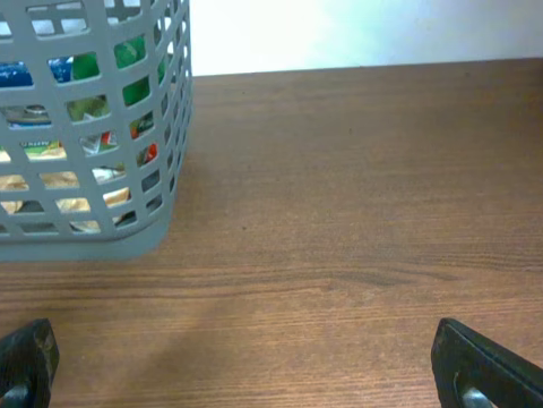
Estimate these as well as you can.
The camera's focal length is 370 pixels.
What is the remaining forward travel for the fingers to reach the basket located at x=25, y=239, in m? Number only. -> 0.175
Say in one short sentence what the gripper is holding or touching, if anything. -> The gripper isn't holding or touching anything.
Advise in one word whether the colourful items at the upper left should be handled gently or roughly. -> Gently
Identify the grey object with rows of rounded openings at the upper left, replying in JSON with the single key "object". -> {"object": "basket"}
Is the basket located at x=25, y=239 left or right of the gripper, and by how much, in m? -> 0.175 left
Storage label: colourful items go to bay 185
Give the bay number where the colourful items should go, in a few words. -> Bay 185
